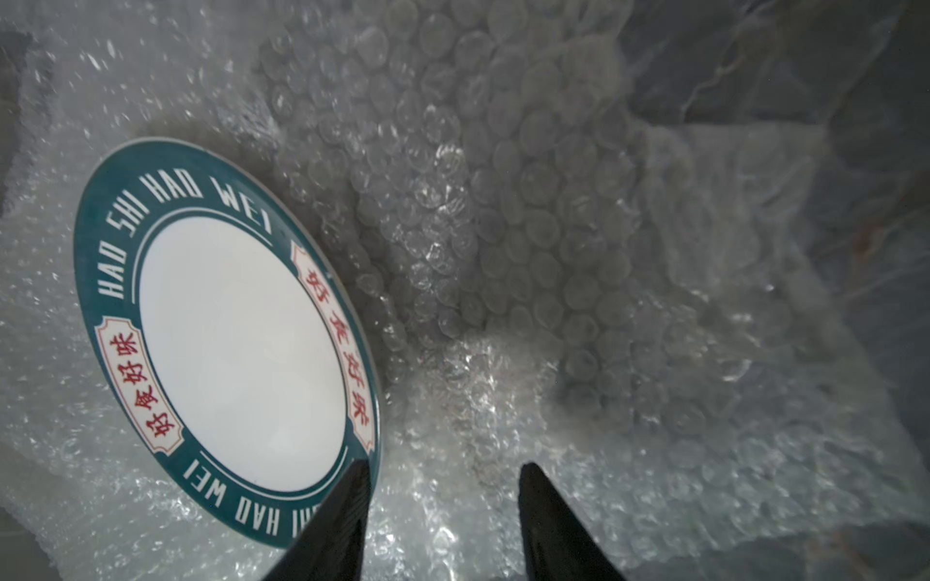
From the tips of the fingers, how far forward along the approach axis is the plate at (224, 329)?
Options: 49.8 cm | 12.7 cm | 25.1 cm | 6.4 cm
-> 6.4 cm
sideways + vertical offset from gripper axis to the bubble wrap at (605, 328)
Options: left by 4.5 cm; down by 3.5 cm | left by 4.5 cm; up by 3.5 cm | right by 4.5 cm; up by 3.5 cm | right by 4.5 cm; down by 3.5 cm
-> right by 4.5 cm; up by 3.5 cm
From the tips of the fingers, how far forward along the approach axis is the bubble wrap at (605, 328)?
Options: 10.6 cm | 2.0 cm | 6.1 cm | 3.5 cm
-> 2.0 cm
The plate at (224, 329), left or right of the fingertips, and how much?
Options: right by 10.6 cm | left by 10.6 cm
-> left by 10.6 cm
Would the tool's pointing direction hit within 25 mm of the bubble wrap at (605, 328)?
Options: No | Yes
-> No
